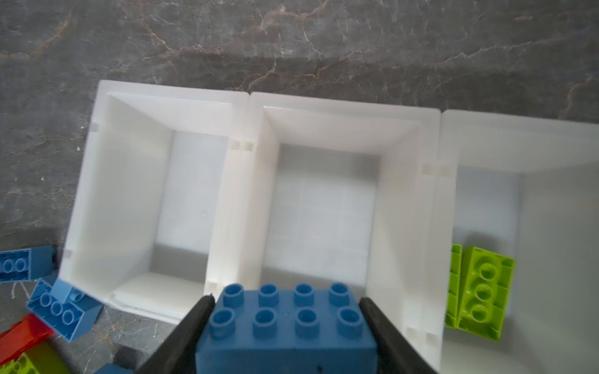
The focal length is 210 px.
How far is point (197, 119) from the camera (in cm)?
18.1
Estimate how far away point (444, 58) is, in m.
0.203
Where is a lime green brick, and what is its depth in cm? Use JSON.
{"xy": [487, 269], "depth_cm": 17.3}
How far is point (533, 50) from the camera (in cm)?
19.4
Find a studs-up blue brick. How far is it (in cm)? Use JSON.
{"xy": [300, 330], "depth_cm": 6.4}
